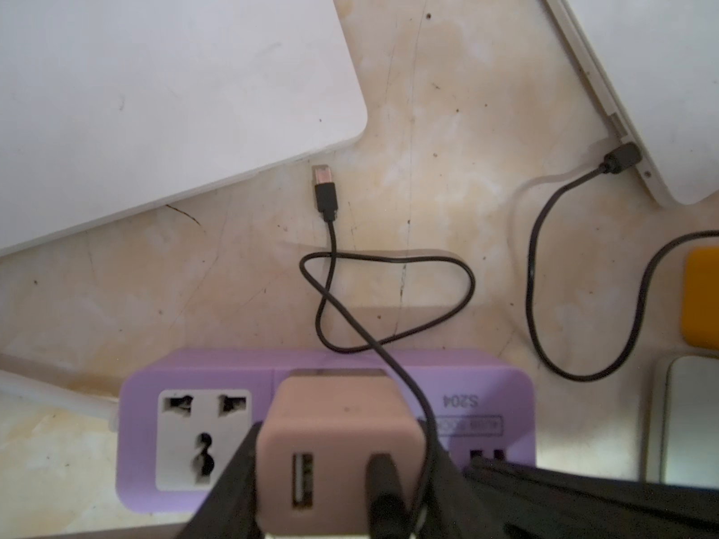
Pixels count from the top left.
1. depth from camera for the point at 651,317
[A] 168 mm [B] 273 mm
[A]
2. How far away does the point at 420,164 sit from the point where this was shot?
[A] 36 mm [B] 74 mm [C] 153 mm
[C]
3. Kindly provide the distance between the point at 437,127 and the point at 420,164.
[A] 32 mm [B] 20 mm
[B]
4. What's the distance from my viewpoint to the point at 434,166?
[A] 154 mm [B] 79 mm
[A]
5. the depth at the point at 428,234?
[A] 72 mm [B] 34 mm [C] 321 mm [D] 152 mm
[D]
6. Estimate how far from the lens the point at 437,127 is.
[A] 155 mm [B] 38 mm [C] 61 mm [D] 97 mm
[A]
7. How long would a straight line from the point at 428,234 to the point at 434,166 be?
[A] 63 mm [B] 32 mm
[B]
